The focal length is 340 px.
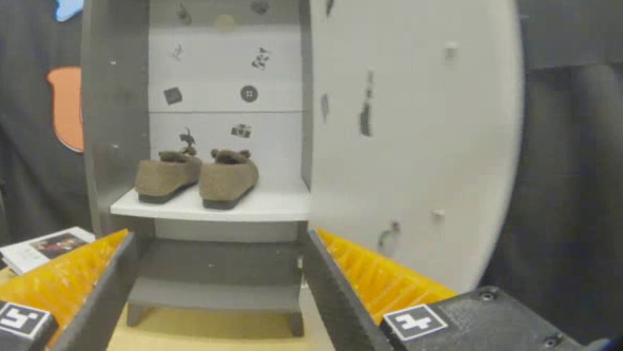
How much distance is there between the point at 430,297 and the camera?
0.347 ft

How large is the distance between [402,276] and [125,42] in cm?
63.2

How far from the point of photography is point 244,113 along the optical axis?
72.1 centimetres

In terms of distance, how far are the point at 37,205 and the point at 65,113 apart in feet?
1.273

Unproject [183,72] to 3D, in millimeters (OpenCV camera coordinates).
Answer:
(-276, -257, 673)

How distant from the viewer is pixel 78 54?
2.561ft

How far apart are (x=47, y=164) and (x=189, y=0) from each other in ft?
2.417

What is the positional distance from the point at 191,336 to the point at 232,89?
2.061 feet

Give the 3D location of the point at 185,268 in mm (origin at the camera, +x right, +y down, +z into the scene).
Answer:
(-253, 241, 676)

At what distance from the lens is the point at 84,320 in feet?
0.257

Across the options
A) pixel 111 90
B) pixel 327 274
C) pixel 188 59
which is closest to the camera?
pixel 327 274

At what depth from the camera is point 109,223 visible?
0.498 metres

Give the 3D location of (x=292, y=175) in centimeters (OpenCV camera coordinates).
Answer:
(-4.3, 0.0, 77.6)

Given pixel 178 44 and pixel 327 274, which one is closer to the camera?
pixel 327 274

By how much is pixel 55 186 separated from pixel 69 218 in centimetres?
13.4

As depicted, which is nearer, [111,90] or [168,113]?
[111,90]

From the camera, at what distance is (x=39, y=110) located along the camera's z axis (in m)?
0.783

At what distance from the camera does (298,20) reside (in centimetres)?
68.3

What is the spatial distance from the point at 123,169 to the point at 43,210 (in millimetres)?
629

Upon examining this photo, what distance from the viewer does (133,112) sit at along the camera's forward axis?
23.08 inches

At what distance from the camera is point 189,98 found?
0.691 metres

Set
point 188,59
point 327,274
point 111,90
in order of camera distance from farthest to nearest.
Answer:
point 188,59, point 111,90, point 327,274

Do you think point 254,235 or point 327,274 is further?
point 254,235
